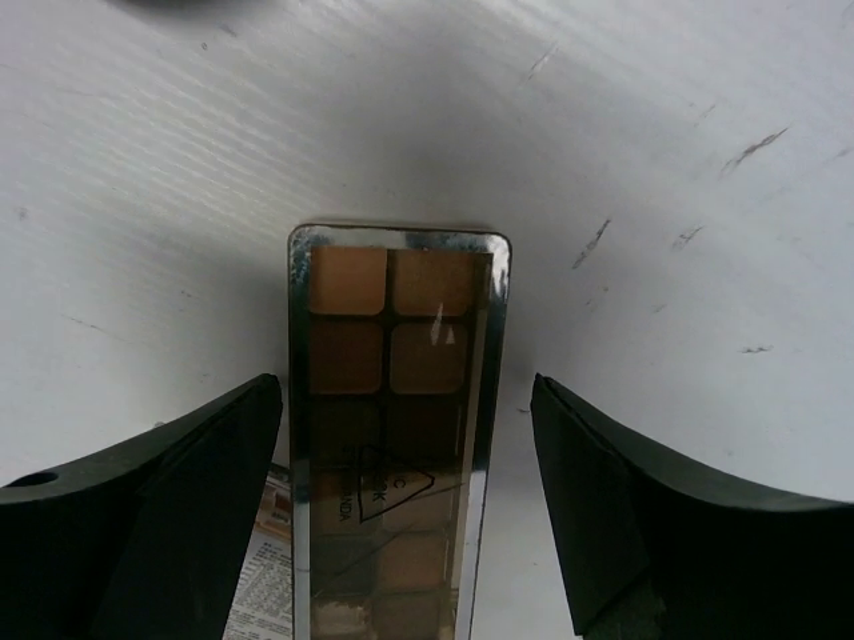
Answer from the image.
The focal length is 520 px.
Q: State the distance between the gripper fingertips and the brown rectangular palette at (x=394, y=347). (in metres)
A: 0.02 m
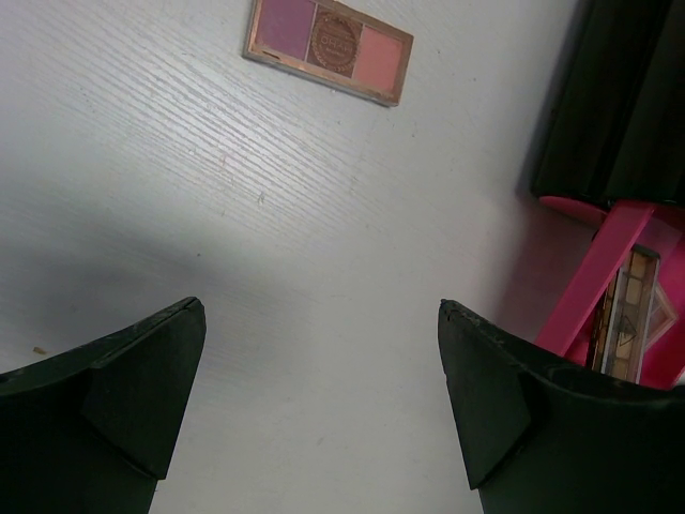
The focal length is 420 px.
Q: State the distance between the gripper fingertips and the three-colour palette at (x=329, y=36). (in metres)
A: 0.19 m
